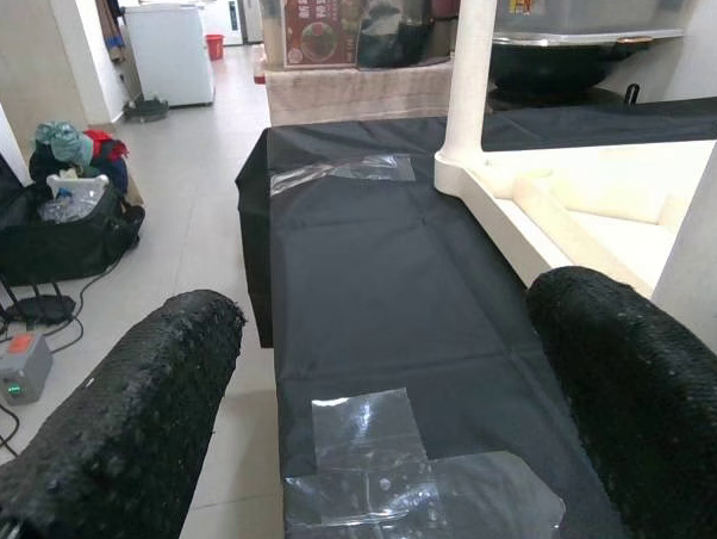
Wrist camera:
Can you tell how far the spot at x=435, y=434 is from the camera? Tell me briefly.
Roughly 25.3 centimeters from the viewpoint.
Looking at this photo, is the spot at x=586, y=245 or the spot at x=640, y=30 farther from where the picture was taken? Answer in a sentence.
It's the spot at x=640, y=30.
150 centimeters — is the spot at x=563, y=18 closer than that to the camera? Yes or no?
yes
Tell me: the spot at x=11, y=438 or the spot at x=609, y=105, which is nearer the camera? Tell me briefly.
The spot at x=609, y=105, I think.
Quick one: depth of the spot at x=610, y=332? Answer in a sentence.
I'd say 7.9 centimeters.
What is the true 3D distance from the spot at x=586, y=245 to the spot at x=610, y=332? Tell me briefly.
Around 29.7 centimeters, point to point.
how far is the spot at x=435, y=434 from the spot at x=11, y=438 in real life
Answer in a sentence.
It's about 121.0 centimeters.
